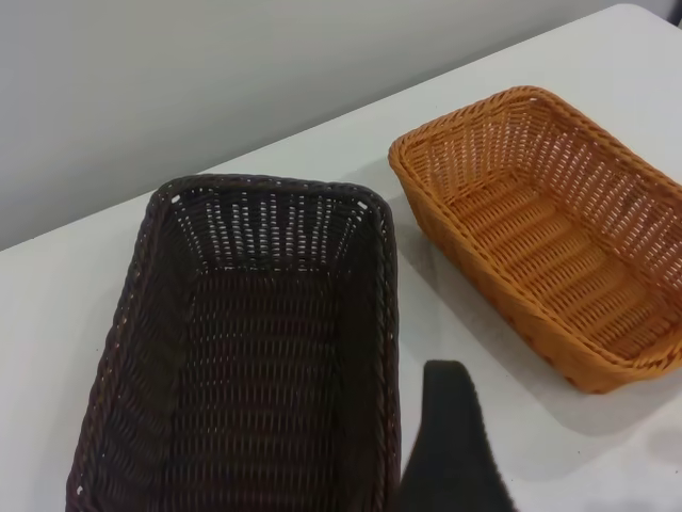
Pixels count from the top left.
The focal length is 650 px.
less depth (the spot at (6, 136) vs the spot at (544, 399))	The spot at (544, 399).
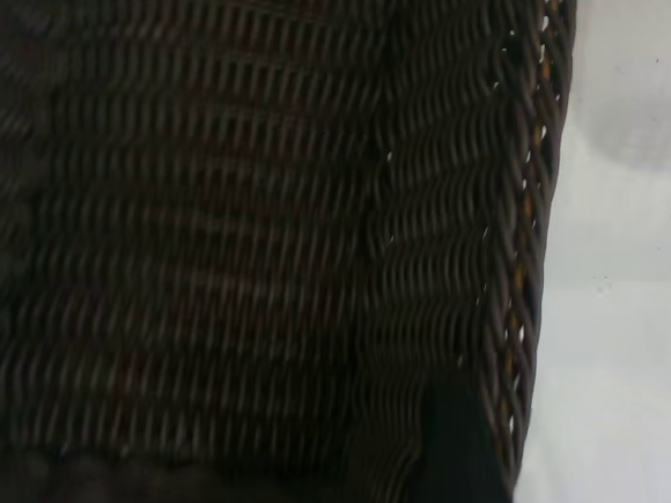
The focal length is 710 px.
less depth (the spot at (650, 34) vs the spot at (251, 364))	The spot at (251, 364).
